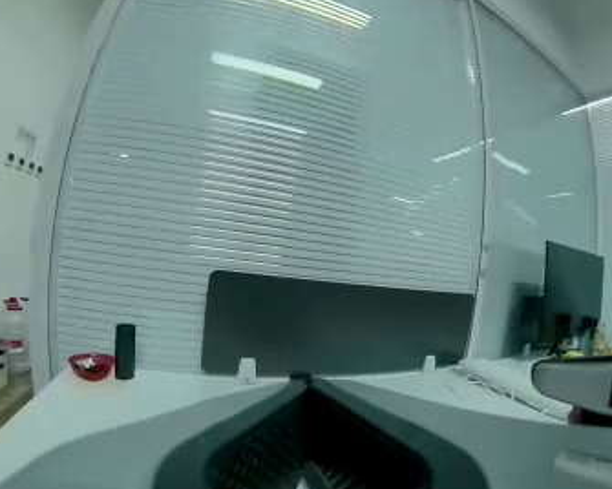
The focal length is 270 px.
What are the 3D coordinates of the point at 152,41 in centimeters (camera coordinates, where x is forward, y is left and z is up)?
(55.0, 38.8, 52.0)

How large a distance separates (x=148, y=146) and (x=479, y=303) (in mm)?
1091

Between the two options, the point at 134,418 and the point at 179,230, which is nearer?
the point at 134,418

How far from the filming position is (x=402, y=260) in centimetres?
76.0

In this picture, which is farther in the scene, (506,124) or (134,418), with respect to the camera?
(506,124)

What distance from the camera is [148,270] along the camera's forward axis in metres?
0.56

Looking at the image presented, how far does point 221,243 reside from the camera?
0.61 meters

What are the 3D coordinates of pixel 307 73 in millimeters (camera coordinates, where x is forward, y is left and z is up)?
(675, -6, 462)

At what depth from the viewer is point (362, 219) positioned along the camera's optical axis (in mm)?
721

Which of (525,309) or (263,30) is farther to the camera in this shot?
(525,309)

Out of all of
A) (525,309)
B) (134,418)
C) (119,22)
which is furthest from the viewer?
(525,309)

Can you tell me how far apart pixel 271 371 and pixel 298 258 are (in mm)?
280

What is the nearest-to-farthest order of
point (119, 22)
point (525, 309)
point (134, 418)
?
point (134, 418) < point (119, 22) < point (525, 309)

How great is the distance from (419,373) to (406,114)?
2.560 feet

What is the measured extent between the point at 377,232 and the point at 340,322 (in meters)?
0.26

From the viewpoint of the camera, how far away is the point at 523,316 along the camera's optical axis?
0.92 meters

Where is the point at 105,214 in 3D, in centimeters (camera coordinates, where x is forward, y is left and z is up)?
(53.2, 44.8, 6.8)

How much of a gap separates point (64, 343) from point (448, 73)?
1.41 m

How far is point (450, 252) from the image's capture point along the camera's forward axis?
0.82 metres

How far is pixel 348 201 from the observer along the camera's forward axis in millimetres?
708

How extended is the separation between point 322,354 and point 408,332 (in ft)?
0.84

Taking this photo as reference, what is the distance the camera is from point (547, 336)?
0.78m

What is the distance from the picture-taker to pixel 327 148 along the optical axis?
69.1cm
